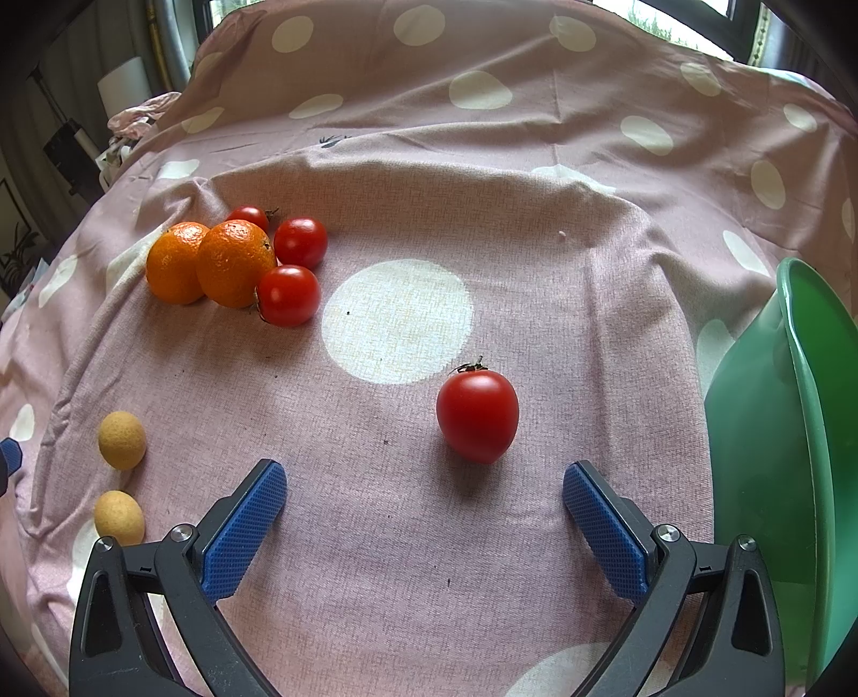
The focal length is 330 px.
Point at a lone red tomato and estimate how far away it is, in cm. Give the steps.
Location: (478, 416)
Edges: (443, 383), (512, 441)
Apparent span = √((512 - 443)² + (441 - 383)²) = 90 px
Actual span ≈ 2.9 cm
Depth = focal length · actual span / apparent span = 330 · 2.9 / 90 = 10.6 cm
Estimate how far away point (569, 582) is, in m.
0.087
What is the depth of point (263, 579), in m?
0.088
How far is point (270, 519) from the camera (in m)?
0.091
